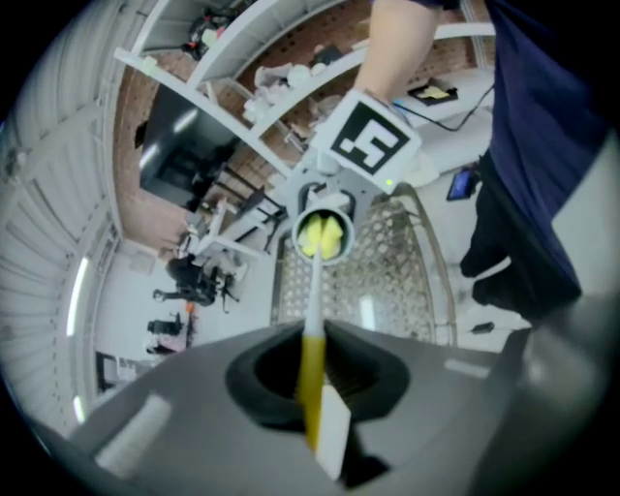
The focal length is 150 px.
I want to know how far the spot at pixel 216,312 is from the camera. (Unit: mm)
about 2251 millimeters
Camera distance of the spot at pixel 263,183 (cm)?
about 159.8 centimeters
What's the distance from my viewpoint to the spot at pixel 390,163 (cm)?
about 10.7 centimeters
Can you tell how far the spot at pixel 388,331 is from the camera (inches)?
about 12.5 inches
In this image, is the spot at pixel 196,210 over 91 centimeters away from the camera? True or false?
true
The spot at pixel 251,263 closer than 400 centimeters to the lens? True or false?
true
